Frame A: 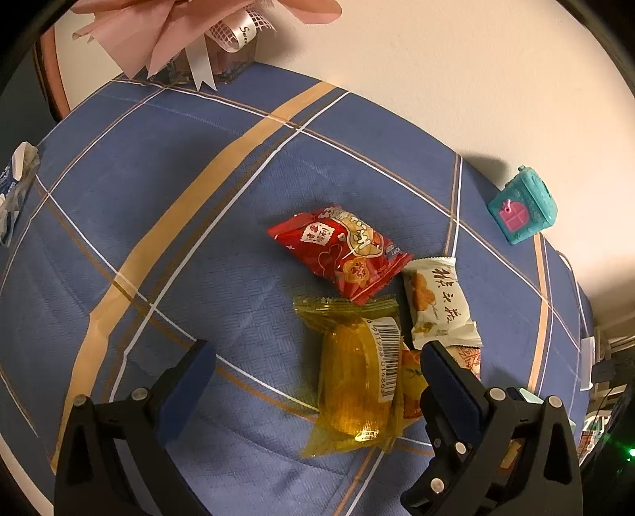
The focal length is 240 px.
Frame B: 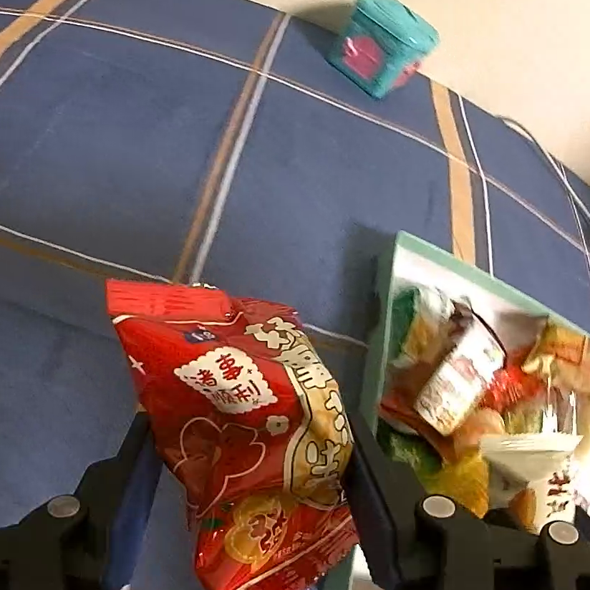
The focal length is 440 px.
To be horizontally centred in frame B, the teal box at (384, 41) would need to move left.
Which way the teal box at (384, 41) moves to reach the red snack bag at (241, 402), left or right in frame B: left.
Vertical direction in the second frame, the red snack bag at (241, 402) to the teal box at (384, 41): up.
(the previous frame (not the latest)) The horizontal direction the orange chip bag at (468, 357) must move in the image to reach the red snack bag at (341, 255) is left.
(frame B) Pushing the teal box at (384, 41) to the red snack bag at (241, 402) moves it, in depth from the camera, closer
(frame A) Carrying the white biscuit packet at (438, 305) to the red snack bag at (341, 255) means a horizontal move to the left in the frame.
